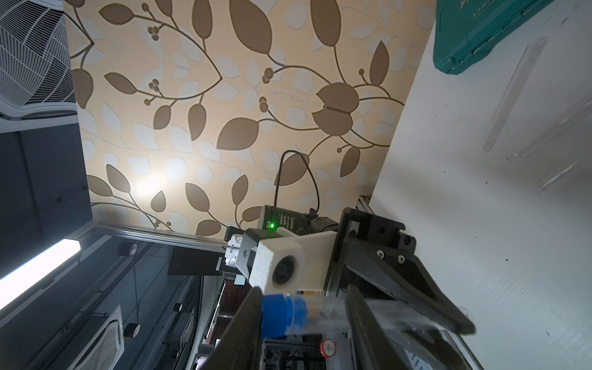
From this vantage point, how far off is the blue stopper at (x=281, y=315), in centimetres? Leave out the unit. 8.6
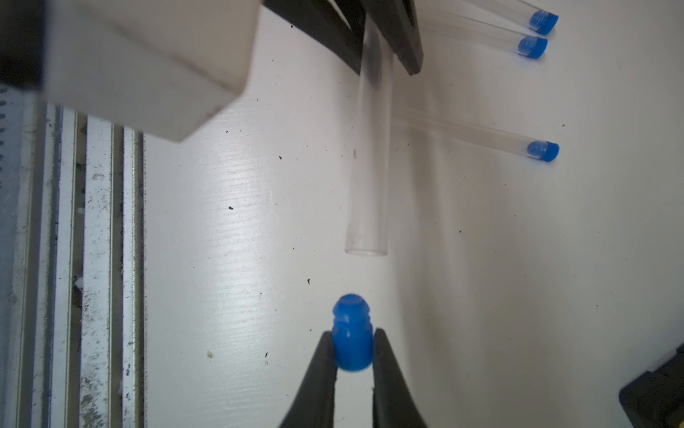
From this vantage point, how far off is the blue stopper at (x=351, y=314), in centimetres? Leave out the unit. 8.9
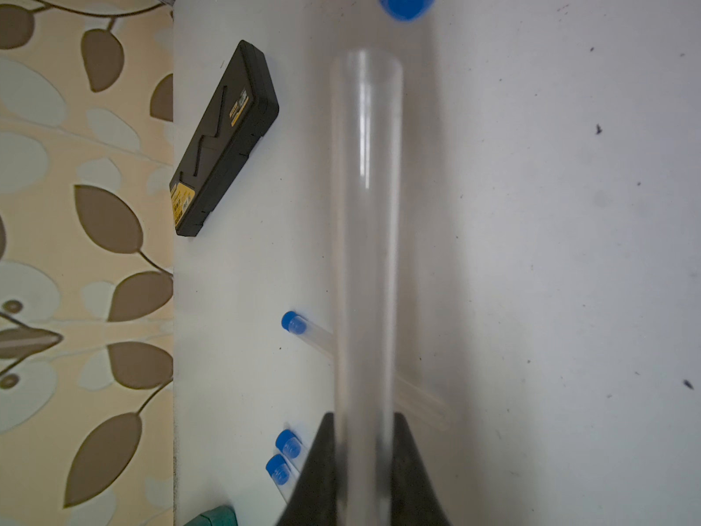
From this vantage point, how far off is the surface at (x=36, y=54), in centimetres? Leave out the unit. 45.6
